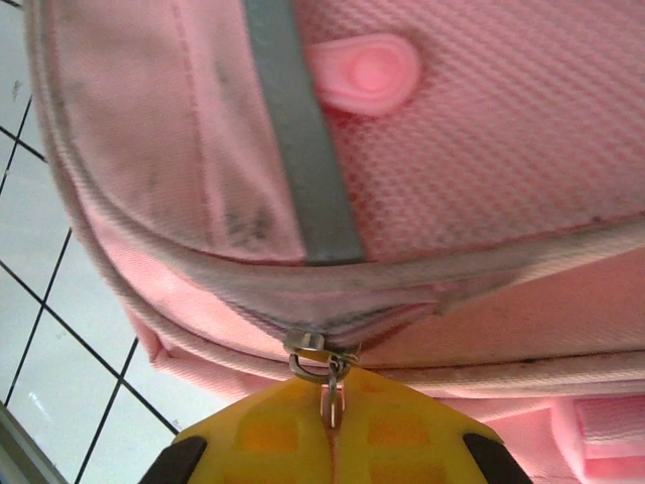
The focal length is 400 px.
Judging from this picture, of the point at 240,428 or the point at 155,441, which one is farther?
the point at 155,441

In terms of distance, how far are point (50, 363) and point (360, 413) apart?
0.327 meters

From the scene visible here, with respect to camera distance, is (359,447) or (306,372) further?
(306,372)

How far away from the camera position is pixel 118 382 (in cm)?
27.6

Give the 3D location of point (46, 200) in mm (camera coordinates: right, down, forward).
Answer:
(-219, -37, 314)

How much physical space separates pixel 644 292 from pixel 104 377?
1.020ft

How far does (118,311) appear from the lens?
0.906ft

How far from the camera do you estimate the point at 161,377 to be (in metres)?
0.259

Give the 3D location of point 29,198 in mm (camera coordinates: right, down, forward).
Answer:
(-240, -39, 323)

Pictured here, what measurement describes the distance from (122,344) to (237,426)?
0.801ft

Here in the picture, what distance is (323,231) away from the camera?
0.067m

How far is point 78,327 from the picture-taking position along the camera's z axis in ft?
0.964

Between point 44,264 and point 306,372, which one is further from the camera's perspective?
point 44,264

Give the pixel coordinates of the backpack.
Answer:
[484, 121]

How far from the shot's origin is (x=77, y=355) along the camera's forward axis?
294 mm

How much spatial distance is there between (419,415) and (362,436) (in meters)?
0.012

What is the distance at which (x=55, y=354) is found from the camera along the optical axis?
30.4 cm

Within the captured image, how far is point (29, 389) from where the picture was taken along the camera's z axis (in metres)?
0.316
